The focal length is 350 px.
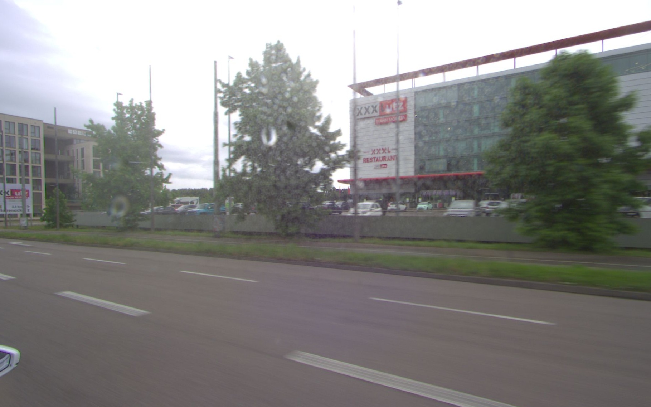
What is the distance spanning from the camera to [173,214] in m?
33.6

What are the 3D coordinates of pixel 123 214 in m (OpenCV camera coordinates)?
(-15.74, 0.85, 27.59)

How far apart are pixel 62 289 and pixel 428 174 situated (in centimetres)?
7148

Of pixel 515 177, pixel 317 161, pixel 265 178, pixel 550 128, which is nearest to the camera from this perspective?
pixel 550 128

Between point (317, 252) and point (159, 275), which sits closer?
point (159, 275)

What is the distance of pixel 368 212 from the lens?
24.5 metres

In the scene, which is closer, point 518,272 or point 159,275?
point 518,272

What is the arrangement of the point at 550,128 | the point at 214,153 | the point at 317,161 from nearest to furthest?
the point at 550,128 < the point at 214,153 < the point at 317,161

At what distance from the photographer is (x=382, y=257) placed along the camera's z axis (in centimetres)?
1017

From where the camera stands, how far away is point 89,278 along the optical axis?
875 centimetres

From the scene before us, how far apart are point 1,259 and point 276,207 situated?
12276mm

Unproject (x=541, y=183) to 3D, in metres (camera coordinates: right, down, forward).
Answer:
(7.61, -0.66, 12.30)

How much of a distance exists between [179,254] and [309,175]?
8.10 metres

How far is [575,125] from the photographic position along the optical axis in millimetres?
10484

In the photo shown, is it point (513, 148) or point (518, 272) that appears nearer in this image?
point (518, 272)

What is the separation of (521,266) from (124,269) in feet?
35.1

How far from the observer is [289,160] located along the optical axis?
1875cm

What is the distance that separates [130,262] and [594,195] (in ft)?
49.9

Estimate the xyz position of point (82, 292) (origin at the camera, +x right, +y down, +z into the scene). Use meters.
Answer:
(-4.91, 1.73, 7.12)

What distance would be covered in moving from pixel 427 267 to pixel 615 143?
767cm

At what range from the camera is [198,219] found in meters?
31.6

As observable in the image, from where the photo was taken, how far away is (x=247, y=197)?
692 inches

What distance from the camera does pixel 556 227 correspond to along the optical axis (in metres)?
11.9
